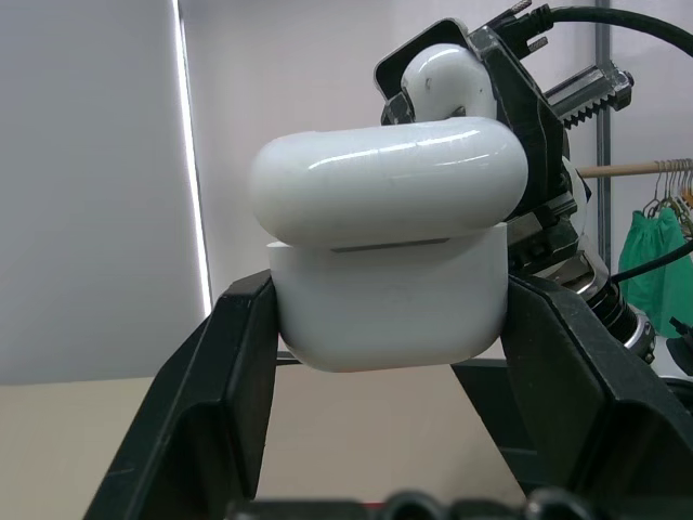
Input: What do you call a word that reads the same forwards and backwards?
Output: A palindrome
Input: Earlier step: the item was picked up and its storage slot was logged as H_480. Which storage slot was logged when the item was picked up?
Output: H_480
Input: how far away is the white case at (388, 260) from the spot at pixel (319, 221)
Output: I'd say 19 mm.
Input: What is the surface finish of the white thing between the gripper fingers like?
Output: Smooth and glossy, with bright reflections
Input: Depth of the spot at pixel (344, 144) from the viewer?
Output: Its depth is about 74 mm.
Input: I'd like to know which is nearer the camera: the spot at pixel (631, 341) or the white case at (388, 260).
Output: Pretty sure it's the white case at (388, 260).
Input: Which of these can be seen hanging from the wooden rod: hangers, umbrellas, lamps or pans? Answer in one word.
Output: Hangers
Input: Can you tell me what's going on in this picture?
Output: A glossy white rounded case is held between two black gripper fingers, with robot arm parts, a pale wall and some green fabric on a rail behind it.
